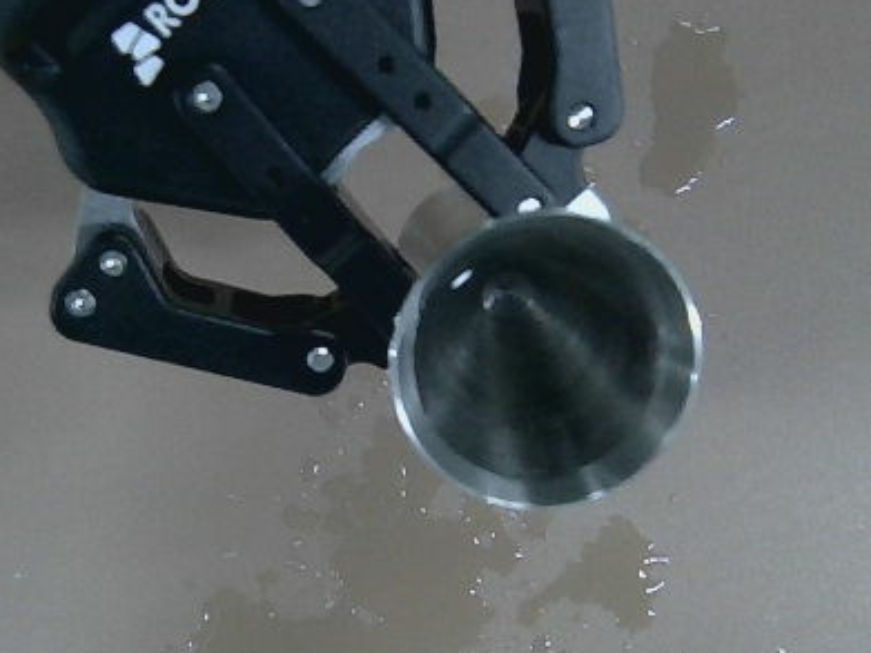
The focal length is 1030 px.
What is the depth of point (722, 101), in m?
0.38
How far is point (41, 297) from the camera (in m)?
0.38
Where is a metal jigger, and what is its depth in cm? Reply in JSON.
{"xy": [546, 346], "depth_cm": 18.7}
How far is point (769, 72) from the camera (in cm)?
37.5
